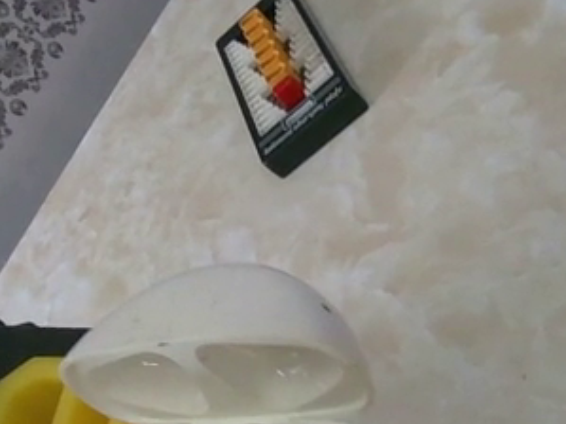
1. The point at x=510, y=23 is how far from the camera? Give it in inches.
It's 15.4 inches away.
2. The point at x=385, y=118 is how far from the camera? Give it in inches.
It's 16.4 inches away.
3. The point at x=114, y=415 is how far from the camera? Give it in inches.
It's 4.4 inches away.
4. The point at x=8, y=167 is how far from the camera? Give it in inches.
It's 25.9 inches away.
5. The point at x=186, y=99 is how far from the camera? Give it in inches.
It's 22.1 inches away.
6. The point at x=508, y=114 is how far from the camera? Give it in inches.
It's 14.3 inches away.
